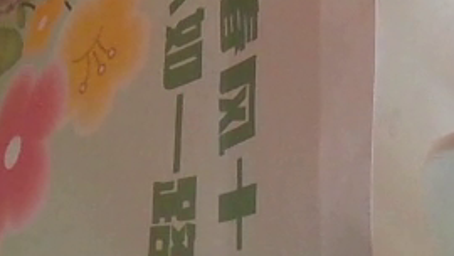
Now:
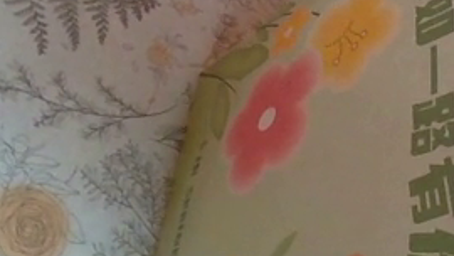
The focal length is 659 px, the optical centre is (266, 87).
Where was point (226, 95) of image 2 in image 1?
out of view
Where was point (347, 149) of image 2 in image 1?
[84, 228]
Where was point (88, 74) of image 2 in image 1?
out of view
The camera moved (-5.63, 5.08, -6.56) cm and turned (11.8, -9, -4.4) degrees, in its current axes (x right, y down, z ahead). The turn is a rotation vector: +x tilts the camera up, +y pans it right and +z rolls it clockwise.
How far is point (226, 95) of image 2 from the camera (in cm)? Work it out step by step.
Match in image 1: out of view, so can't triangulate
Estimated depth ≈ 35.5 cm
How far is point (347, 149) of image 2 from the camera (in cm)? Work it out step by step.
Match in image 1: (84, 228)
Lens distortion: small
Without the rotation = (84, 228) rotated by (-11.8, 9, 4.4) degrees = (168, 360)
Disparity in y = 360 - 149 = 211 px
Pixels from centre = 360 - 87 = 273 px
Depth = (focal length · move down - pixels from centre · move ahead) / disparity = (659 · 5.08 - 273 · (-6.56)) / 211 = (3347.72 - (-1790.88)) / 211 = 5138.6 / 211 = 24.4 cm
